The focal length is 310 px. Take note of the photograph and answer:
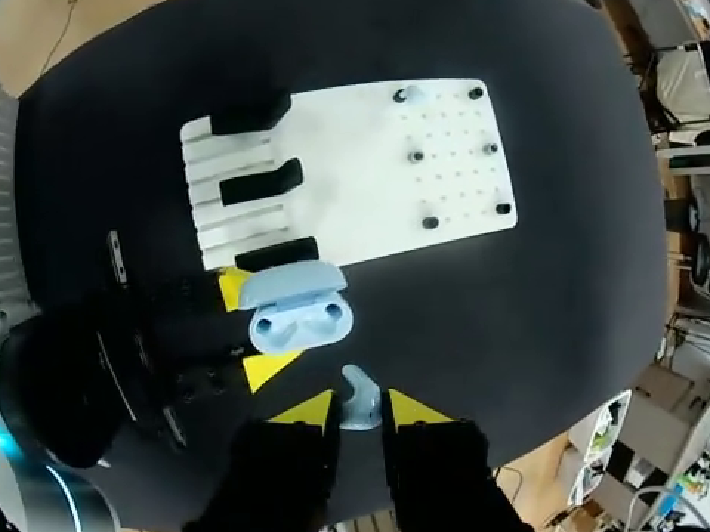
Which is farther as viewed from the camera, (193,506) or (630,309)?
(630,309)

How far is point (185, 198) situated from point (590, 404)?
590mm

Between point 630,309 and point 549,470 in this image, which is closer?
point 630,309

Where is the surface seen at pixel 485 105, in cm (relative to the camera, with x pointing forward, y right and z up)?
(26.5, 12.8, 16.3)

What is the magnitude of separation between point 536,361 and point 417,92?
0.317m

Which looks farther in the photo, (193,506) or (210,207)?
(193,506)

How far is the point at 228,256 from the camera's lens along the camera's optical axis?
0.250 metres

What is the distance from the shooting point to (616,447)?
1129 mm

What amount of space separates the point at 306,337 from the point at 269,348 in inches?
0.73

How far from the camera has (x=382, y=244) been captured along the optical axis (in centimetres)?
26.8

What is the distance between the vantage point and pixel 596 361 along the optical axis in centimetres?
33.6

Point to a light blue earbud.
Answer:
[357, 393]

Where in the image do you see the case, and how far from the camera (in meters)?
(299, 315), 0.139 meters

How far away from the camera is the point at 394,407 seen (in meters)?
0.092

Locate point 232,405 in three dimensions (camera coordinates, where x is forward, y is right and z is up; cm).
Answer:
(26.8, -12.1, -13.5)

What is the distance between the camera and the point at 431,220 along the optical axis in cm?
26.1

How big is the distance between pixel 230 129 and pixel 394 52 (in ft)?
0.564

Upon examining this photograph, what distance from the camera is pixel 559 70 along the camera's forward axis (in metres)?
0.278

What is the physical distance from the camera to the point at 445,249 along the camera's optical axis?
28.2 centimetres
